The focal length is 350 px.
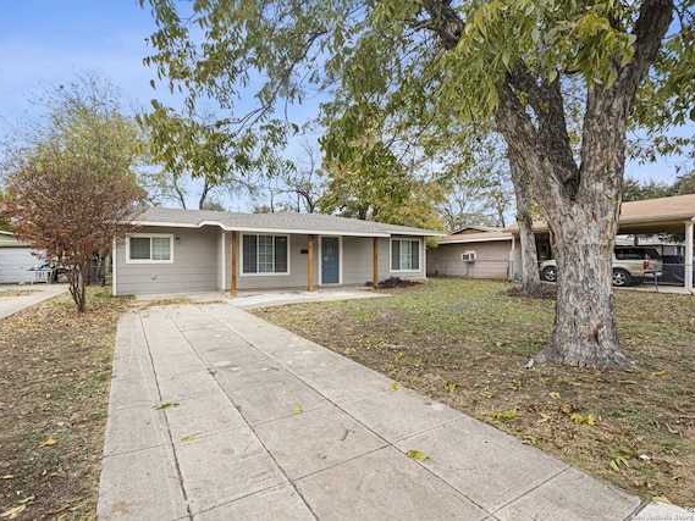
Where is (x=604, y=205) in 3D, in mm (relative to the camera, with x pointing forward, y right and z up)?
(3697, 2663, 570)

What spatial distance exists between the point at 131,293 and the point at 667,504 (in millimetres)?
12090

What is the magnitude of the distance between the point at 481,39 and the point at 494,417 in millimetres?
2683

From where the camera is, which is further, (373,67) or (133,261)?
(133,261)

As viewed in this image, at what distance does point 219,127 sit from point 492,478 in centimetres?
477

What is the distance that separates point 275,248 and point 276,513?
35.8ft

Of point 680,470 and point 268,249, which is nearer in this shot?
point 680,470

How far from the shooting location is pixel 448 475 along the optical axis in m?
2.04

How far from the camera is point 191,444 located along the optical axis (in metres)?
2.41

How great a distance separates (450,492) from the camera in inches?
74.7

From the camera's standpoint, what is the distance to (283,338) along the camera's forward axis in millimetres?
5451

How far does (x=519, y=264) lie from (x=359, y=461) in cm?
1627

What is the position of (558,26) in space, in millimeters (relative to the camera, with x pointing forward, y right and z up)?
(2266, 1345, 1493)

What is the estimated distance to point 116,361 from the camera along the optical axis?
14.2 feet

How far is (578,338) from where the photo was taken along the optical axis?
12.8ft

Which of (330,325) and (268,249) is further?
(268,249)

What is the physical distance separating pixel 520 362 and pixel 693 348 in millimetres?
2709

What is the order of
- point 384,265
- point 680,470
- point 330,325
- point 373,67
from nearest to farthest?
point 680,470 < point 373,67 < point 330,325 < point 384,265

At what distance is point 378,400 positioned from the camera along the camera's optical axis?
124 inches

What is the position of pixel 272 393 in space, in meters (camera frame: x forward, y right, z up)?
(3.32, -0.70, -1.25)

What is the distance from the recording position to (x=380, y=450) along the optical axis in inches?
91.3

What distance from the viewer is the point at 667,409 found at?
2.91m

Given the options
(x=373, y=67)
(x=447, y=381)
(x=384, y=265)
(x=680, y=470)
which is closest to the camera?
(x=680, y=470)
